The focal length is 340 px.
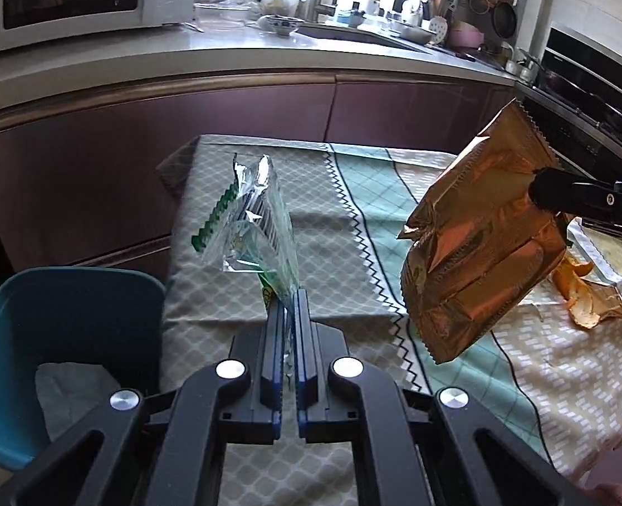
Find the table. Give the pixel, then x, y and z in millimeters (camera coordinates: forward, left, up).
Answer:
[337, 244], at (300, -23, 7)

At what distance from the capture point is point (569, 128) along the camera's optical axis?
1.299 meters

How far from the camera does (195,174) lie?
1.081ft

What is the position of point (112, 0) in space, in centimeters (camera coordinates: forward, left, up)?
(41.9, 35.8, 45.2)

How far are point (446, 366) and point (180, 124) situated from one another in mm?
512

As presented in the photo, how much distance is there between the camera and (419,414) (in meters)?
0.074

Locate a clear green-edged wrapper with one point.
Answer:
[251,225]

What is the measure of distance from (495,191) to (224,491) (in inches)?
7.65

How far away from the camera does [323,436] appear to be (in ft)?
0.238

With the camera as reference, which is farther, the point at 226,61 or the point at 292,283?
the point at 226,61

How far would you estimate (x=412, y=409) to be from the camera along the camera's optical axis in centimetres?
7.6

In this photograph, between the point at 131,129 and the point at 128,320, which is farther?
the point at 131,129

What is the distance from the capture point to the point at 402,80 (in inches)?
32.22

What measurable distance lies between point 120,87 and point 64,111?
9.2 cm

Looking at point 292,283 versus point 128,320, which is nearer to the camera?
point 292,283

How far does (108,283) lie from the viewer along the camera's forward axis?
0.274 metres

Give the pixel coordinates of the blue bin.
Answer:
(3,356)

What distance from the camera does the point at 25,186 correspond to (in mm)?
382

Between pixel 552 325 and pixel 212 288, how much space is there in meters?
0.317

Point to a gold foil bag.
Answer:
[476, 244]

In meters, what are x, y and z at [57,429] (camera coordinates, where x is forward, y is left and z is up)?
(0.256, 0.262, -0.202)
